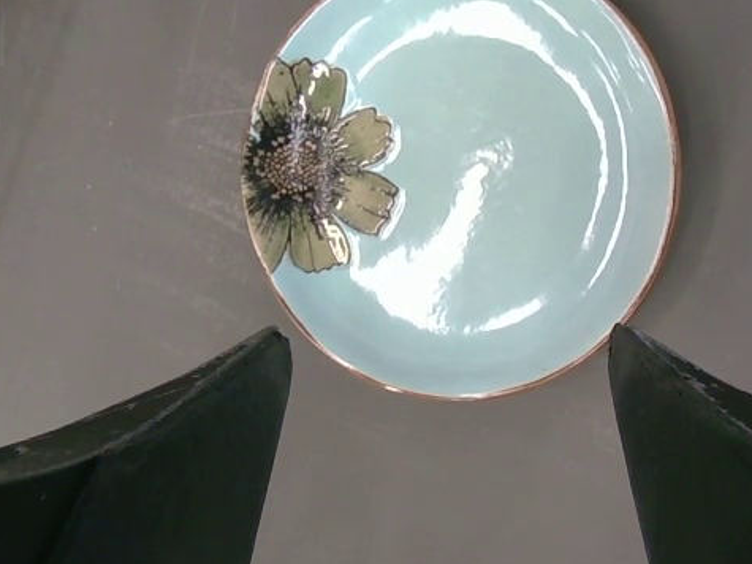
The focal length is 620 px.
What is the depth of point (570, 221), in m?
0.274
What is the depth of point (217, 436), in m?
0.104
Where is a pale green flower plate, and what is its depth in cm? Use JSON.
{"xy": [461, 157], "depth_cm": 28.4}
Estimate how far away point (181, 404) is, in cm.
9.6
